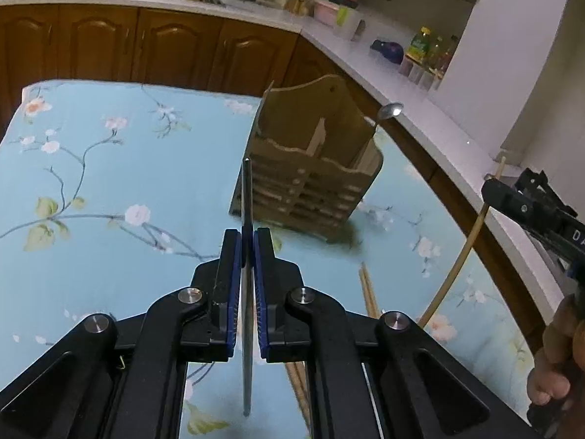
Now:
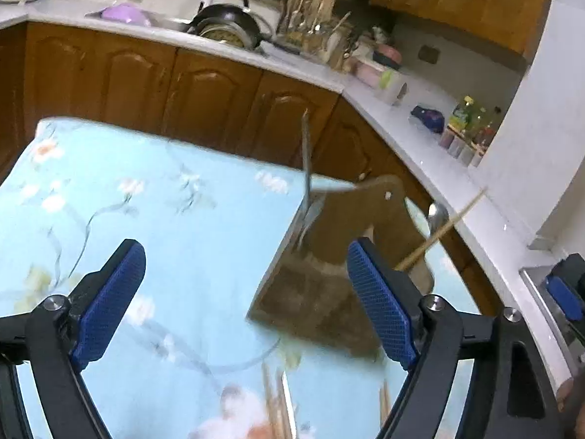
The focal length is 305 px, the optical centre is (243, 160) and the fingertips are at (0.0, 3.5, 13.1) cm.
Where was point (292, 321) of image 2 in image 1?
[269, 211]
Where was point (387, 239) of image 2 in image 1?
[338, 127]
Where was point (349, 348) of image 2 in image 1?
[324, 236]
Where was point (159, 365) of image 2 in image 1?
[161, 257]
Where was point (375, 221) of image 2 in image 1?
[325, 114]
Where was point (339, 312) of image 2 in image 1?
[307, 194]
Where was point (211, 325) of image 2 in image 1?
[199, 222]
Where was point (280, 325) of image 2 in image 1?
[259, 217]
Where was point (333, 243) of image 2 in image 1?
[291, 133]
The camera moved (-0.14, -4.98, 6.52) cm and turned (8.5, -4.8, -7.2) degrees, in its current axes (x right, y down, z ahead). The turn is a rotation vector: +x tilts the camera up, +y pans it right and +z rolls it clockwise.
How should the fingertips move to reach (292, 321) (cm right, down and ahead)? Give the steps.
Match in image 1: (269, 211)
Lens distortion: too large to triangulate
Depth ≈ 27.9 cm
Right of the camera ≈ 5.0 cm
Down from the camera ≈ 16.5 cm
From the fingertips = (right, down, depth) − fingertips = (5.0, 16.5, 27.9) − (0.0, 3.5, 13.1) = (5.0, 13.0, 14.8) cm
If I closed now, would that point be between the fingertips? no
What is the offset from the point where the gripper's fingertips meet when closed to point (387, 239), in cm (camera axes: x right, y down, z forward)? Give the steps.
Match in image 1: (338, 127)
Lens distortion: too large to triangulate
Depth ≈ 27.6 cm
Right of the camera ≈ 14.5 cm
Down from the camera ≈ 7.9 cm
From the fingertips = (right, down, depth) − fingertips = (14.5, 7.9, 27.6) − (0.0, 3.5, 13.1) = (14.5, 4.4, 14.5) cm
If I closed now, would that point be between the fingertips? no
